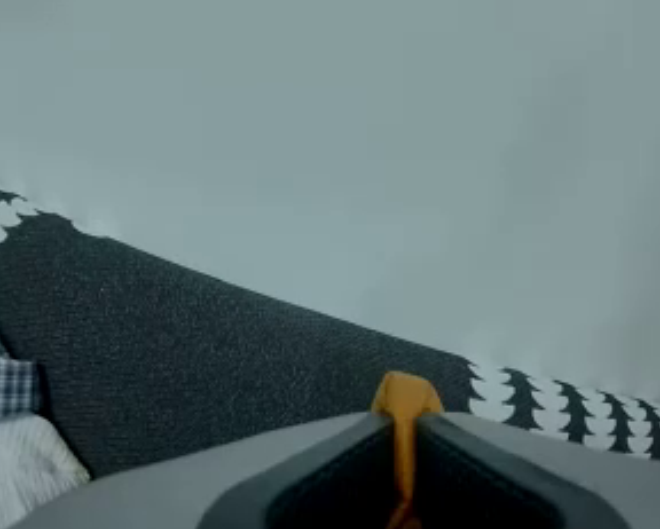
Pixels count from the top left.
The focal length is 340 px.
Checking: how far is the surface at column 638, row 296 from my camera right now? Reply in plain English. The surface at column 638, row 296 appears at a camera distance of 275 mm.
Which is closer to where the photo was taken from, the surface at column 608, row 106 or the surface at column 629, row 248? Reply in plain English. Comparing how far the surface at column 608, row 106 and the surface at column 629, row 248 are from the camera, the nearer is the surface at column 608, row 106.
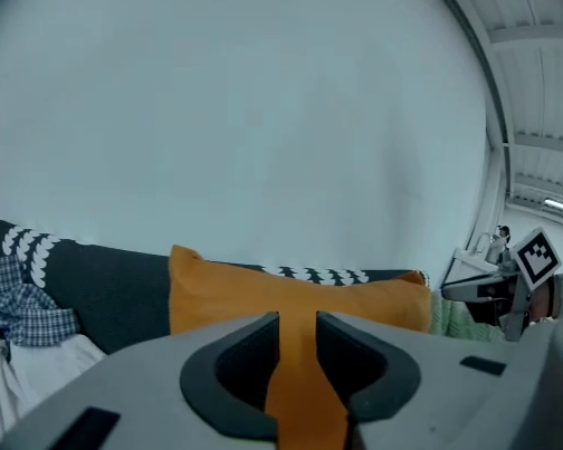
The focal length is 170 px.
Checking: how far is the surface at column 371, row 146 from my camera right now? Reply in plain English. The surface at column 371, row 146 appears at a camera distance of 394 mm.
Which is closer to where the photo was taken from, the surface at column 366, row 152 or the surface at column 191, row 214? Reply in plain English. Comparing how far the surface at column 366, row 152 and the surface at column 191, row 214 are from the camera, the nearer is the surface at column 191, row 214.
